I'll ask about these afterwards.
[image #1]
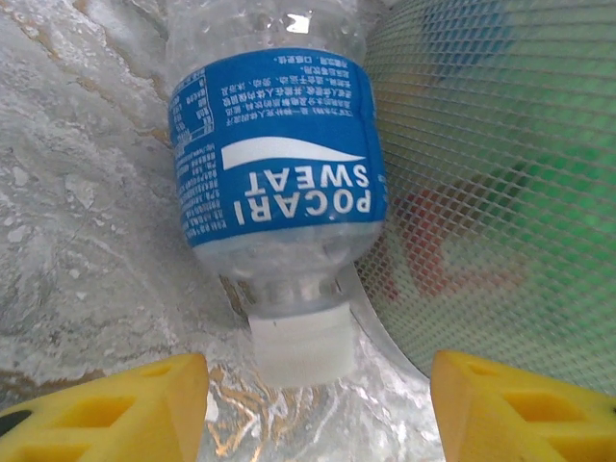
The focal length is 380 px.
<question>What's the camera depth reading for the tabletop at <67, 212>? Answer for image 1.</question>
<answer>4.5 in</answer>
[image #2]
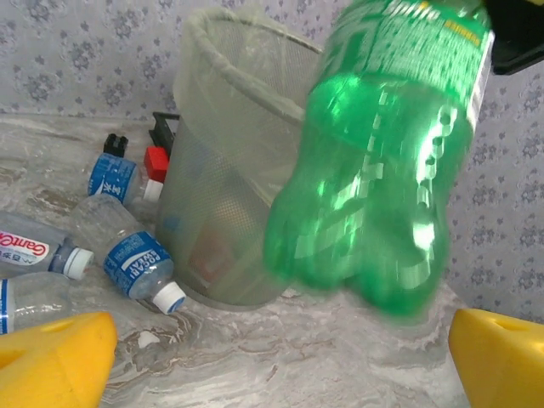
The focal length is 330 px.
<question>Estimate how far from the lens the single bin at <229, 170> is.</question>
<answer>11.5 in</answer>
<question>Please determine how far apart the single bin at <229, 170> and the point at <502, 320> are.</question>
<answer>9.4 in</answer>
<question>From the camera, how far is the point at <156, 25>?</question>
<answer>22.5 in</answer>
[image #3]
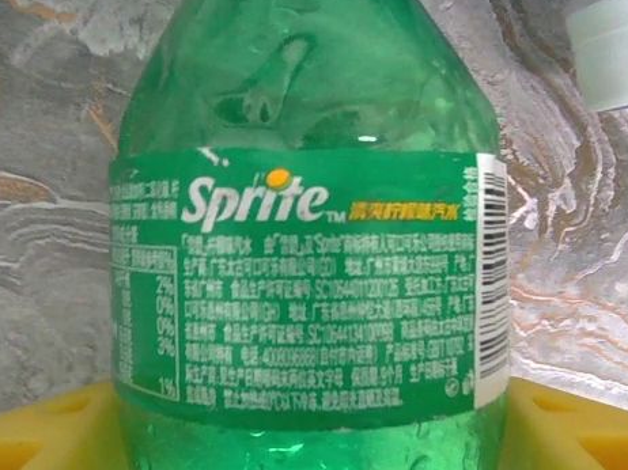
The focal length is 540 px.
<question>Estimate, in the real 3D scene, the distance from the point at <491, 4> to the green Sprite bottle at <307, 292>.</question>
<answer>4.0 in</answer>
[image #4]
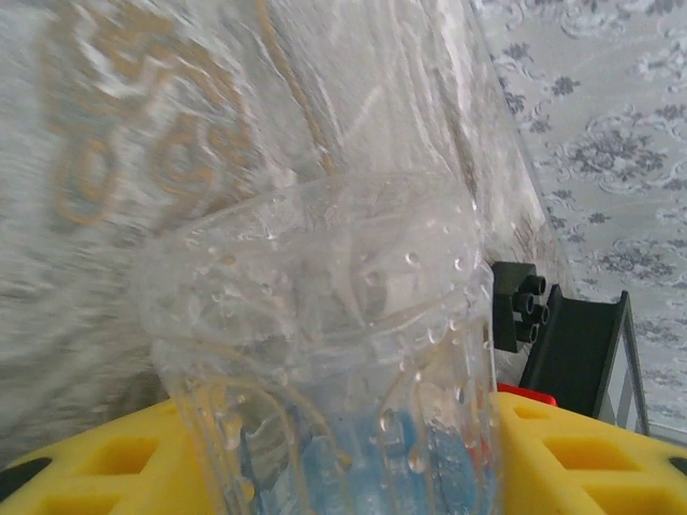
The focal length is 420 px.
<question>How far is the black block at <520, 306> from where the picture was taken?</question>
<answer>7.4 in</answer>
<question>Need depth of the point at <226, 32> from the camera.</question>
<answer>3.8 in</answer>
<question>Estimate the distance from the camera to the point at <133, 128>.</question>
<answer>3.3 in</answer>
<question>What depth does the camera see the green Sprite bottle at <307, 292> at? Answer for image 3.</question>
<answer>2.4 in</answer>
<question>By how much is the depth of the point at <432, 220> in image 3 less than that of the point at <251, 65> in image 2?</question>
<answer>14.5 in</answer>
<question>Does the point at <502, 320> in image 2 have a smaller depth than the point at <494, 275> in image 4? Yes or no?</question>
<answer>Yes</answer>
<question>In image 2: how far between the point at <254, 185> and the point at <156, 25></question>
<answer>18.0 in</answer>
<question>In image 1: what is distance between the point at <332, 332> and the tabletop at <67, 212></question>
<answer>3.5 in</answer>
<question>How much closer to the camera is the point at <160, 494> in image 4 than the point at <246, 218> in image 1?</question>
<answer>1.3 in</answer>
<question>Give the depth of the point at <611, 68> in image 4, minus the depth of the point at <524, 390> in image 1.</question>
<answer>5.6 in</answer>
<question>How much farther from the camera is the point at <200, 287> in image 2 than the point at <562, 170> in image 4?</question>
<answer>4.7 in</answer>
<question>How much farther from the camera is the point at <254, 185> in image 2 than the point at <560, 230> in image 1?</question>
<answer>7.5 in</answer>
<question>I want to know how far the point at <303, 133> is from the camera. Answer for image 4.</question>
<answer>4.6 in</answer>
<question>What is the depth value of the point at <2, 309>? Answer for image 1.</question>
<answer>4.0 in</answer>
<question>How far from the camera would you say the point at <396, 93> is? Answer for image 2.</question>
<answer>3.9 in</answer>
